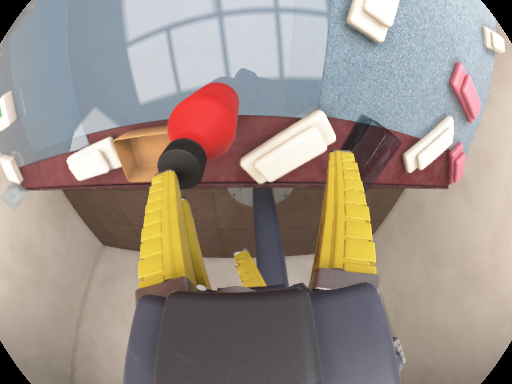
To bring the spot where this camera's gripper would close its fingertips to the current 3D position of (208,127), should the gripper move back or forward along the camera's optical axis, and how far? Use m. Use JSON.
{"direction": "forward", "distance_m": 0.023}

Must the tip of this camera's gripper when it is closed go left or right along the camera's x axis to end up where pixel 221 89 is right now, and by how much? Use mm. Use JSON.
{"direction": "left", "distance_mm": 50}

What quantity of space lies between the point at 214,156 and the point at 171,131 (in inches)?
2.28

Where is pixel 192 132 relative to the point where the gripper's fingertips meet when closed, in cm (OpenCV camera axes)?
(-5.9, -4.7, 1.2)

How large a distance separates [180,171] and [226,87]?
205 millimetres

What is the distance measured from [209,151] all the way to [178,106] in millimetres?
71

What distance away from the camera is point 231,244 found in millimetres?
2007

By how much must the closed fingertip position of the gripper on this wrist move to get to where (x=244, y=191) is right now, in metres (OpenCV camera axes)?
(-0.081, 0.006, 1.141)

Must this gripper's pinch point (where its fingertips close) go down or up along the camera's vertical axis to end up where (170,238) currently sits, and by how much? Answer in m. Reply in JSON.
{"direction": "down", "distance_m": 0.033}

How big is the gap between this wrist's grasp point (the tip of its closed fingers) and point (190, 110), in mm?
105

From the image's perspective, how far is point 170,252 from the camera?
71mm

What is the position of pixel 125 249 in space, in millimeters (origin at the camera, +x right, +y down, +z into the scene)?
(-2000, 881, 2124)

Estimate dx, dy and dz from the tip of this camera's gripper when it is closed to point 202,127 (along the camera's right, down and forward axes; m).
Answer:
(-0.051, -0.054, 0.018)

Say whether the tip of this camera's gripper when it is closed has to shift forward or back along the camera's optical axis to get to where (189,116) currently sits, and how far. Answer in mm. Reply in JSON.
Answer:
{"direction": "forward", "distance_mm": 19}

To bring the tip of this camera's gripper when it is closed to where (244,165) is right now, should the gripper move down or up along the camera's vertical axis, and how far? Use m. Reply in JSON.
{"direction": "up", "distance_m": 0.049}

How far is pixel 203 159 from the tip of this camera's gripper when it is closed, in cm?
4.6

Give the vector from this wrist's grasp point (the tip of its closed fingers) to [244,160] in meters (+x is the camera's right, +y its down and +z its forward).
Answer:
(-0.023, -0.060, 0.245)

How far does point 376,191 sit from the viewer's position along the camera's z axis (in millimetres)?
1568

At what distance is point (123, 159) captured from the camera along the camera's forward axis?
13.32 inches

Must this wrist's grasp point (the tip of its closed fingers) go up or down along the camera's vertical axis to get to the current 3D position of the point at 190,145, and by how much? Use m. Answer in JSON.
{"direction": "up", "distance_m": 0.029}
